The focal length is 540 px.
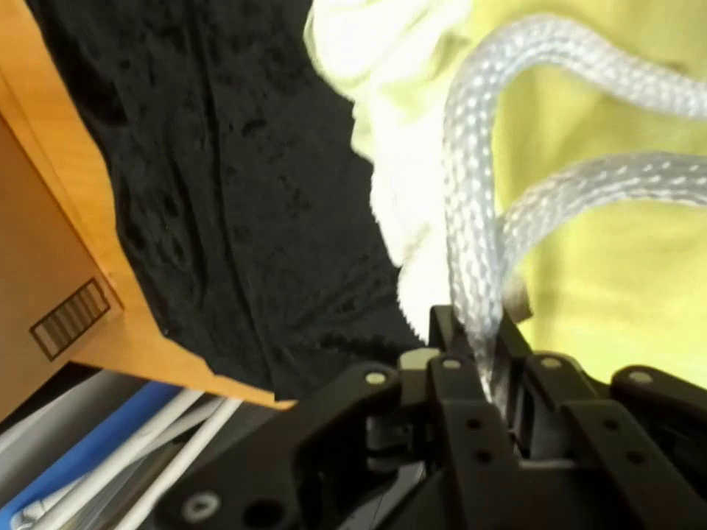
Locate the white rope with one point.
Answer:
(470,148)

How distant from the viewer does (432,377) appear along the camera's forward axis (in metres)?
0.122

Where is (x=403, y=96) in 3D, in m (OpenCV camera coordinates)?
(0.021, -0.071, 0.227)

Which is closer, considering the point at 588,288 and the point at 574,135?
the point at 574,135

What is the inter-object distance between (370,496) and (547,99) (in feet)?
0.521

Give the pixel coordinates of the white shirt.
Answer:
(414, 221)

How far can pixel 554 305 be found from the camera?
24.7cm

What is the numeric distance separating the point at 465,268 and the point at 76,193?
1.404ft

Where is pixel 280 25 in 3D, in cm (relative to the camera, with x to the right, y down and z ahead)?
(-4.2, -13.9, 31.5)

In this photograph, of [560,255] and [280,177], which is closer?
[560,255]

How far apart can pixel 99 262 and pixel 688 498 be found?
54.2 cm

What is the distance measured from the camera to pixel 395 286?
0.385 m

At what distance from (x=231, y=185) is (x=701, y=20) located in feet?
1.005

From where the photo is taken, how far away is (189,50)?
1.142 ft

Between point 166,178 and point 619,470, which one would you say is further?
point 166,178

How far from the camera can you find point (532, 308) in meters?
0.254

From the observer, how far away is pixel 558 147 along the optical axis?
21.3 centimetres

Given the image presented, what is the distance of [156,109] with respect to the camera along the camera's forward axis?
0.385 m

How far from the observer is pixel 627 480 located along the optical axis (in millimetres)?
81
